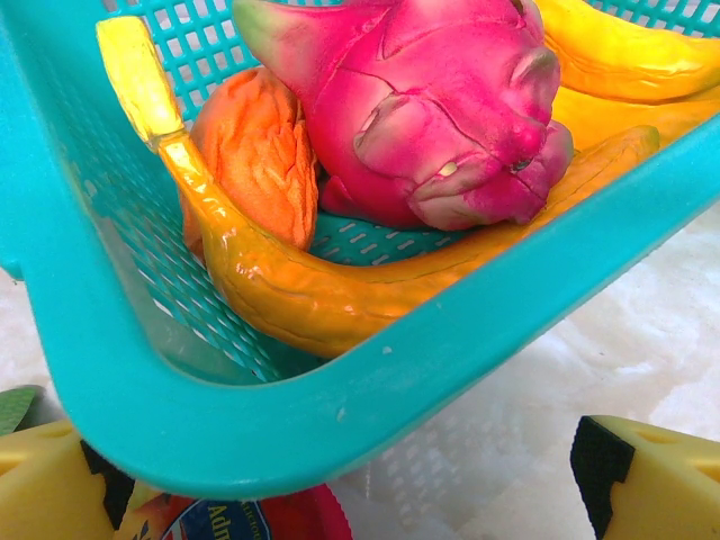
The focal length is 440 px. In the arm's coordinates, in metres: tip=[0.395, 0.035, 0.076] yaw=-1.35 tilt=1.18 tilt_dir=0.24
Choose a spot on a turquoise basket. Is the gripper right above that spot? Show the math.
Turquoise basket: at (450, 371)
Where the gripper would land: (356, 435)
Error right in the image ≈ 0.015 m
Error up in the image ≈ -0.006 m (measured parallel to the ground, though from here the point appears above the landing spot)
Image right, in the arm's axes = (cos(yaw), sin(yaw)) = (cos(-1.35), sin(-1.35)) = (0.219, -0.976)
Image up, in the arm's axes = (-sin(yaw), cos(yaw)) = (0.976, 0.219)
Move = error right × image right + error up × image up = 0.015 × (0.219, -0.976) + (-0.006) × (0.976, 0.219) = (-0.003, -0.016) m
Goal = tip + move = (0.395, 0.035) + (-0.003, -0.016) = (0.392, 0.019) m
Distance to move = √((-0.003)² + (-0.016)²) = 0.016 m
Lined up (within 0.02 m)? 0.016 < 0.02, so yes
